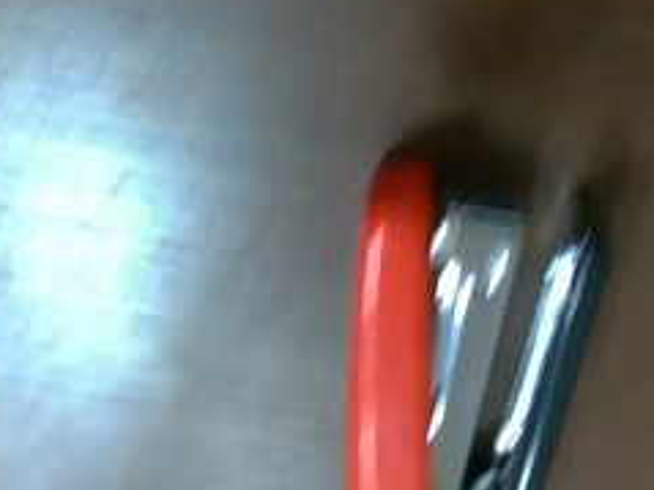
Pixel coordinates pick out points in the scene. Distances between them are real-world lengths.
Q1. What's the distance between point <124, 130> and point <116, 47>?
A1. approx. 14 mm

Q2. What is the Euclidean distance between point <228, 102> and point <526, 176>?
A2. approx. 52 mm

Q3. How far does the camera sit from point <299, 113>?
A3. approx. 150 mm

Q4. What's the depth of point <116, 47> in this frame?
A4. approx. 148 mm

